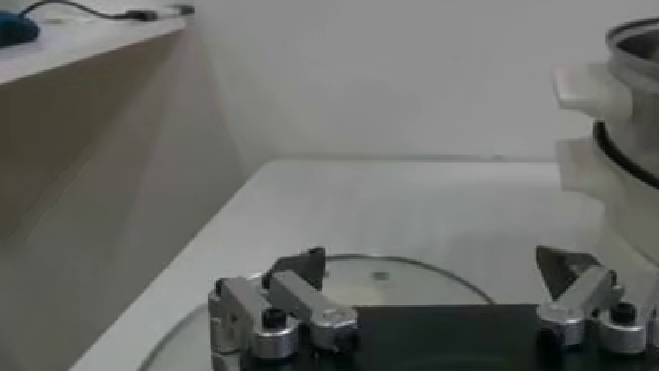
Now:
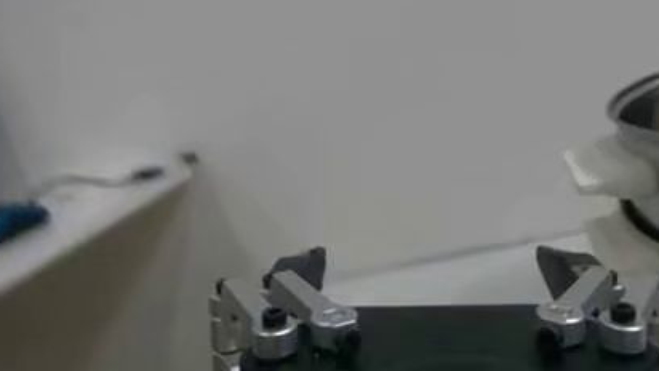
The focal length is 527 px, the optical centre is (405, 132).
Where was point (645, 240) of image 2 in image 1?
[609, 164]
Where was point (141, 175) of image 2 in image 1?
[135, 14]
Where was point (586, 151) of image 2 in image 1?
[575, 71]
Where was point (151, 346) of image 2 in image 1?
[119, 185]
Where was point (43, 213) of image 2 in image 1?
[34, 28]
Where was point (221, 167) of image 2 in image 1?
[215, 26]
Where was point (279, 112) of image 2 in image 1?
out of view
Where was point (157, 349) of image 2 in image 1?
[125, 189]
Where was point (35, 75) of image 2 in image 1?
out of view
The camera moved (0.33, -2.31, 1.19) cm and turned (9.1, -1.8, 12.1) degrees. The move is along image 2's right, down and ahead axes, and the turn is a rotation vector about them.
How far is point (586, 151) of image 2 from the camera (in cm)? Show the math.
Match in image 1: (575, 71)
Lens distortion: small
With the camera's turn undone = (575, 71) rotated by (-9.1, 1.8, -12.1) degrees = (584, 118)
Disparity in y = 118 - 151 = -33 px
Pixels from centre = 118 - 132 = -14 px
Depth = (focal length * move down - pixels from centre * move ahead) / disparity = (527 * (-2.31) - (-14) * 1.19) / (-33) = (-1217.37 - (-16.66)) / (-33) = -1200.71 / (-33) = 36.4 cm
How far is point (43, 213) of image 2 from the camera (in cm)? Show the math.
Match in image 1: (34, 28)
Lens distortion: small
With the camera's turn undone = (34, 28) rotated by (-9.1, 1.8, -12.1) degrees = (56, 189)
Disparity in y = 189 - 213 = -24 px
Pixels from centre = 189 - 132 = 57 px
Depth = (focal length * move down - pixels from centre * move ahead) / disparity = (527 * (-2.31) - 57 * 1.19) / (-24) = (-1217.37 - 67.83) / (-24) = -1285.2 / (-24) = 53.6 cm
